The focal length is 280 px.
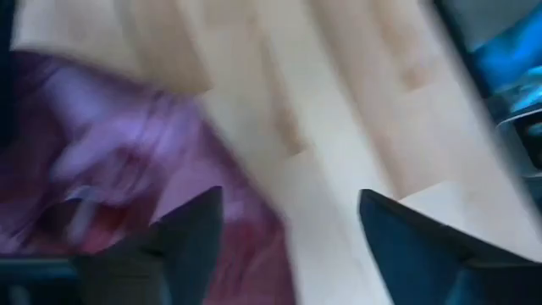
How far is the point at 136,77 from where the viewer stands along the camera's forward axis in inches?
7.43

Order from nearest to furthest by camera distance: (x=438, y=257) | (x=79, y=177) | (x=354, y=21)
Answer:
(x=438, y=257), (x=79, y=177), (x=354, y=21)

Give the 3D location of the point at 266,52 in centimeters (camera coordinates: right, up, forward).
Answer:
(-0.5, 7.6, 20.1)

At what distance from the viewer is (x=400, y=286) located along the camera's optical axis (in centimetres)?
8.1

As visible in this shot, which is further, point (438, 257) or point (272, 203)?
point (272, 203)

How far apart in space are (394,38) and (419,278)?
0.640 feet

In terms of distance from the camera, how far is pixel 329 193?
18.7cm

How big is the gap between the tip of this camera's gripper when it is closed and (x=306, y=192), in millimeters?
78

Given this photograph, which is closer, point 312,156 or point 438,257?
point 438,257

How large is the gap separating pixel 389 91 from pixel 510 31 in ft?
0.390

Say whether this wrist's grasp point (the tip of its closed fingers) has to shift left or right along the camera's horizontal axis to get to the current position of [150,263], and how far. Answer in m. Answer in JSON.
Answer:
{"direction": "left", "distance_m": 0.034}

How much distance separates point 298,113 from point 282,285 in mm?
115

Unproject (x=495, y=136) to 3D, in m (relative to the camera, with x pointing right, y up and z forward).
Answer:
(0.163, 0.014, 0.199)

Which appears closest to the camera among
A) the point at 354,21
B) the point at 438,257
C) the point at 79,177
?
the point at 438,257

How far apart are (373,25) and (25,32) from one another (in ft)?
0.819

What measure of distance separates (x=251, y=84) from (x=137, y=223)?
12.0 cm

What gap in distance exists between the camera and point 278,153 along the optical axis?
18.9 centimetres

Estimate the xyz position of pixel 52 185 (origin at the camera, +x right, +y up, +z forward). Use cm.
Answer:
(-14.0, -1.9, 17.2)

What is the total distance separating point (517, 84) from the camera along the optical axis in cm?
20.9

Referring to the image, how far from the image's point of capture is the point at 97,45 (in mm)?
190

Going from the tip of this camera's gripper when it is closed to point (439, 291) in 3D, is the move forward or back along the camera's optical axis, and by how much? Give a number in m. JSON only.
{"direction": "back", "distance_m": 0.044}

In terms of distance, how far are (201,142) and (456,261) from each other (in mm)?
156

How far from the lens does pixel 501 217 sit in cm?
19.5

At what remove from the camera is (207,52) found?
197mm

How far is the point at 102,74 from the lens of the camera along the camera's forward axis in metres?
0.182

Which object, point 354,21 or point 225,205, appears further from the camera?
point 354,21

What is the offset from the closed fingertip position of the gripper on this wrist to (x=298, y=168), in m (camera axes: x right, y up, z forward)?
(0.007, 0.010, 0.079)
